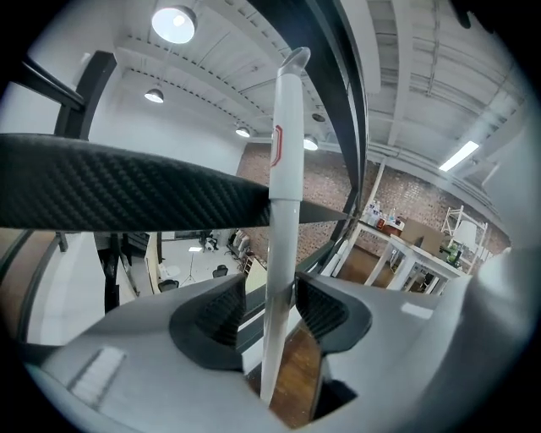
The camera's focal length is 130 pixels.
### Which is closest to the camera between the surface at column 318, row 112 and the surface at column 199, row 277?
The surface at column 318, row 112.

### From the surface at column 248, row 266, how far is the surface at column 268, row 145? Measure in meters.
About 4.97 m.

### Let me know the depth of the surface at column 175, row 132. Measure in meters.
About 3.36 m.

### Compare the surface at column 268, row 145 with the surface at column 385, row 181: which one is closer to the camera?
The surface at column 385, row 181.

